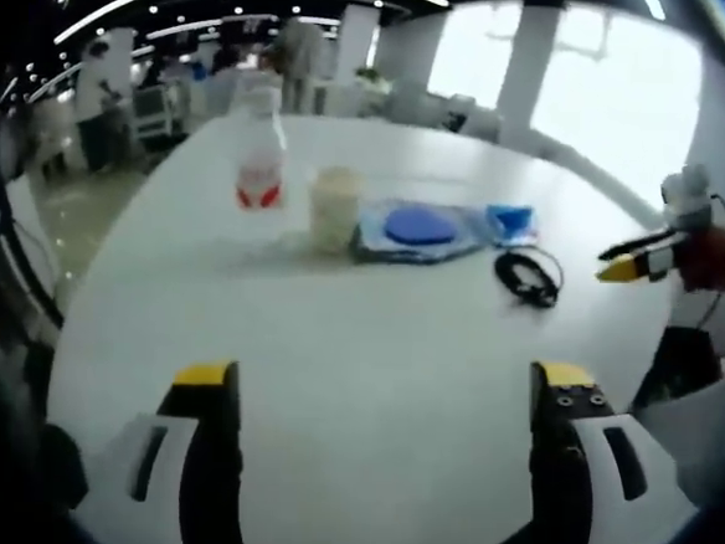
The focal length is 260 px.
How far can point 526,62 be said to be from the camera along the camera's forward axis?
5.812ft

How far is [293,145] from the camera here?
56.9 cm

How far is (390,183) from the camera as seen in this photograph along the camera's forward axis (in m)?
0.48

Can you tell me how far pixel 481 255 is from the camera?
1.149 feet

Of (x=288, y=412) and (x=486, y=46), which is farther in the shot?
(x=486, y=46)

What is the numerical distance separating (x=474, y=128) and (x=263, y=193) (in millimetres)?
2306

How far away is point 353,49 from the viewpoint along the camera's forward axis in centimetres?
372.2

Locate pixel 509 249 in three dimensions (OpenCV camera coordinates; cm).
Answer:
(23.7, -3.5, 37.9)

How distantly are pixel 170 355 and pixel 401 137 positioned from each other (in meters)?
0.88

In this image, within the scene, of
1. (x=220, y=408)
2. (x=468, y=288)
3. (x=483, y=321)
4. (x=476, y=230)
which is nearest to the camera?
(x=220, y=408)

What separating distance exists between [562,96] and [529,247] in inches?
104.49

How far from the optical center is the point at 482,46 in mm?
2325

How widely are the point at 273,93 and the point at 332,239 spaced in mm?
164

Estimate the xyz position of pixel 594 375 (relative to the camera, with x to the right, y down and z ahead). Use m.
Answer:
(0.274, 0.132, 0.206)

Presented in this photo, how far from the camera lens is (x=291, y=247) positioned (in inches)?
11.73

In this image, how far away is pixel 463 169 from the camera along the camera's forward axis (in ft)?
2.16

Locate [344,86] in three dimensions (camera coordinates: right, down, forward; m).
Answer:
(-0.240, -2.055, 2.410)

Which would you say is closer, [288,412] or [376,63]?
[288,412]

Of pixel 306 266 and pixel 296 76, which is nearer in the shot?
pixel 306 266

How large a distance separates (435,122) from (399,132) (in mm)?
1639

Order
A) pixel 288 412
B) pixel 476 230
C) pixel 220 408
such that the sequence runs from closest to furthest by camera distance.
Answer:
pixel 220 408 → pixel 288 412 → pixel 476 230

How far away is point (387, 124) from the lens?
3.097ft

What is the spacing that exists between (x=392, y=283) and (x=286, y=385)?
0.15 metres
